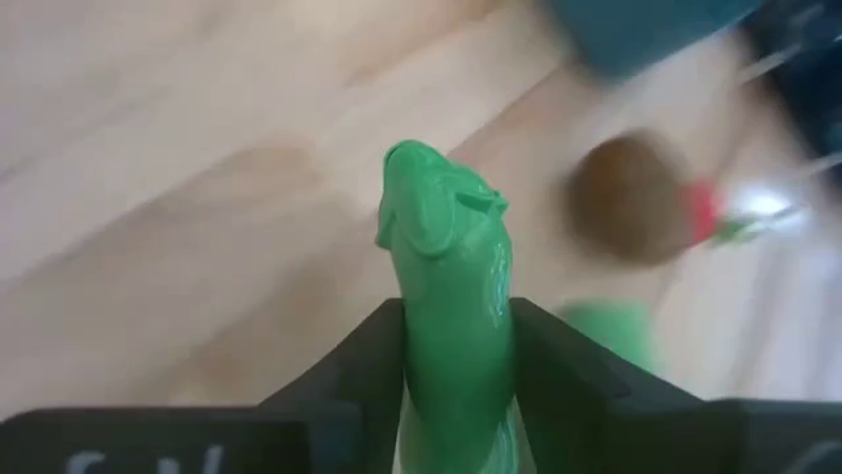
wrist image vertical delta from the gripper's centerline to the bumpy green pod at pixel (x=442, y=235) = 2.6 centimetres up.
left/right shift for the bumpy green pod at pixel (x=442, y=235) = 0.5 centimetres to the left.
